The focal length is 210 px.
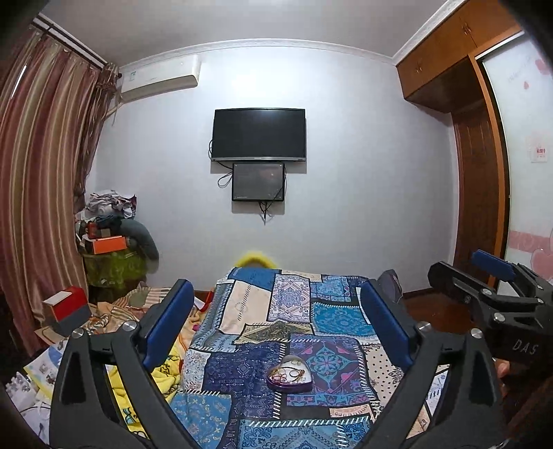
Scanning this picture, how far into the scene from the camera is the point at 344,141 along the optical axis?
1630mm

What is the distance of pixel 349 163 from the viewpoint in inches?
64.91

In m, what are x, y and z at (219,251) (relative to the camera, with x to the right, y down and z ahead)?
(-0.477, 0.241, 1.688)

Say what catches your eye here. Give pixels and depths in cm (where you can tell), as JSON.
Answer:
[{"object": "purple heart-shaped box", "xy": [289, 375], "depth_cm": 37.8}, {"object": "curtains", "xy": [41, 173]}, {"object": "wooden wardrobe", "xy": [480, 193]}, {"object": "yellow cloth", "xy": [166, 373], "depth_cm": 41.6}, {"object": "dark TV", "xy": [259, 135], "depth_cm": 153.5}, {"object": "blue patchwork blanket", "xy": [249, 304], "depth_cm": 79.9}]

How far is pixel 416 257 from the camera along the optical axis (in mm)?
1762

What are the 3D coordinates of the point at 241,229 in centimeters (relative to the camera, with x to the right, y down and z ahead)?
(-28.7, 5.5, 167.6)

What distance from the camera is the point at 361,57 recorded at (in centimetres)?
154.3

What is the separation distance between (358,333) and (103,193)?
202.3cm

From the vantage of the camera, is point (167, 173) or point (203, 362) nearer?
point (203, 362)

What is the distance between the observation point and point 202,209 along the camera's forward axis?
1.65m

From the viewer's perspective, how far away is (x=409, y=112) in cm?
161.6

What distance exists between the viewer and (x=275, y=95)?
1.57 metres

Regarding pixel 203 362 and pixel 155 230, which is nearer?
pixel 203 362

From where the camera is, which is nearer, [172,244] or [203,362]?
[203,362]

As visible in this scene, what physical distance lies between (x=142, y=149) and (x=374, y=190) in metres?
2.10

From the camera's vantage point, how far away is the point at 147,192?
63.34 inches

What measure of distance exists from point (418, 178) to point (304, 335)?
185.7 cm

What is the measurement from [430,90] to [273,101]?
1.48 metres
